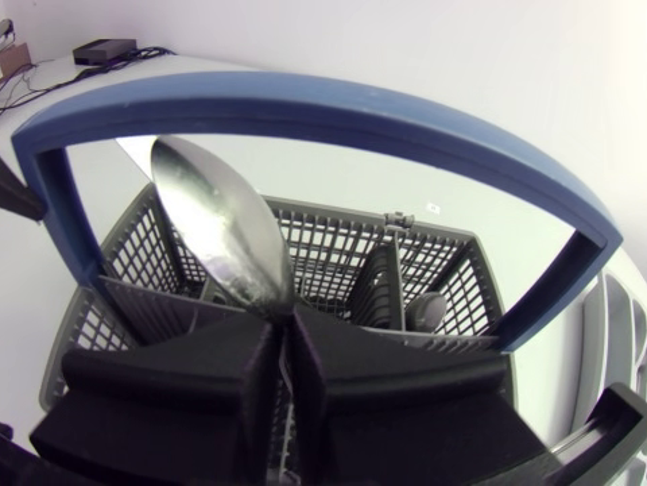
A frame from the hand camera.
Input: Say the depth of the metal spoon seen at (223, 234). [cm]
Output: 7.0 cm
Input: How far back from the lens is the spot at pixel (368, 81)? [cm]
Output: 56.9 cm
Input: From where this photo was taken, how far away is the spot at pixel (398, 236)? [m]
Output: 0.206 m
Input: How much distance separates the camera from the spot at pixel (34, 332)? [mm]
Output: 183 mm
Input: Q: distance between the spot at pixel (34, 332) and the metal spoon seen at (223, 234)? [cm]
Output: 28.5 cm
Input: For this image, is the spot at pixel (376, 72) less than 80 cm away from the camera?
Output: Yep
